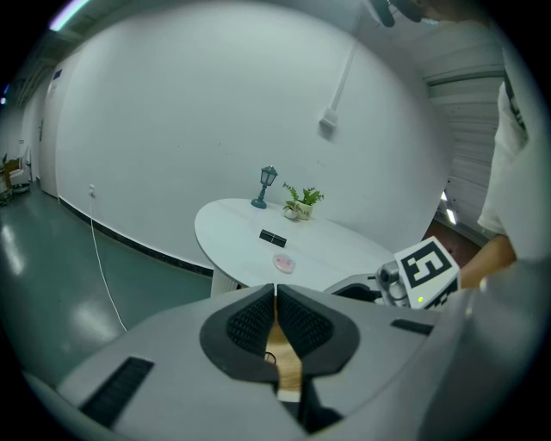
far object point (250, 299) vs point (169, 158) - point (169, 158)
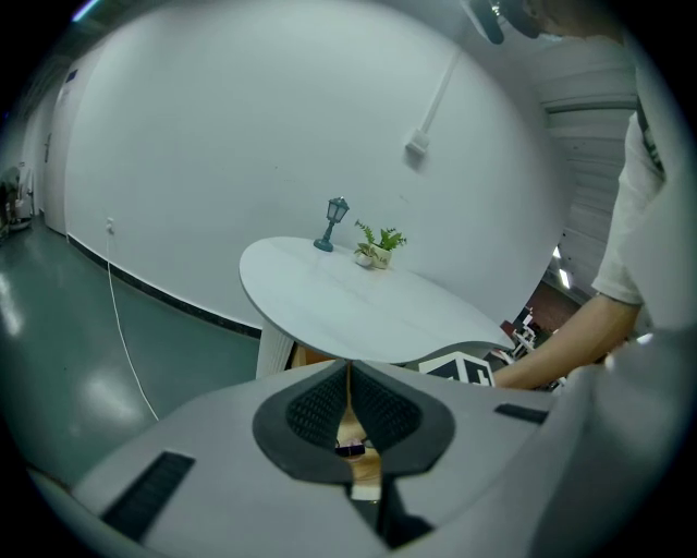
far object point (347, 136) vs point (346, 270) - point (347, 136)
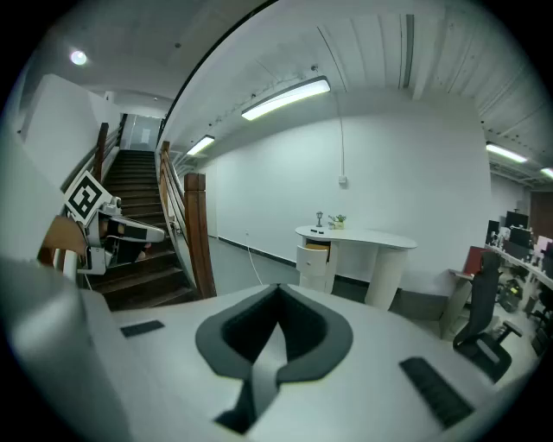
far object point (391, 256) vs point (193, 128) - point (193, 128)
